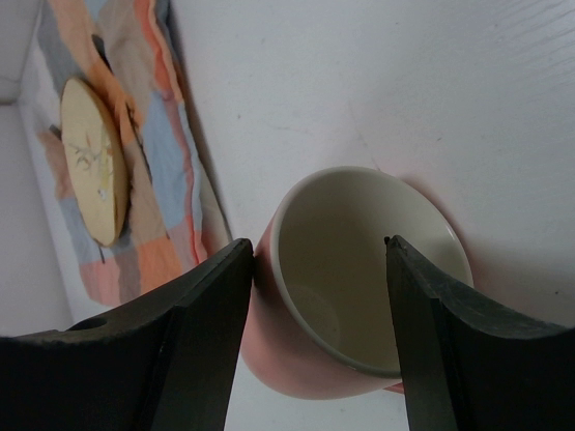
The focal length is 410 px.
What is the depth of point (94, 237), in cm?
50.6
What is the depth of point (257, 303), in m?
0.140
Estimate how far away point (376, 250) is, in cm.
18.2
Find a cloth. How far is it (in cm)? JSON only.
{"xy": [102, 32], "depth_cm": 36.1}
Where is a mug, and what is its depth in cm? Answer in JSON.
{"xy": [318, 341], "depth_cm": 11.8}
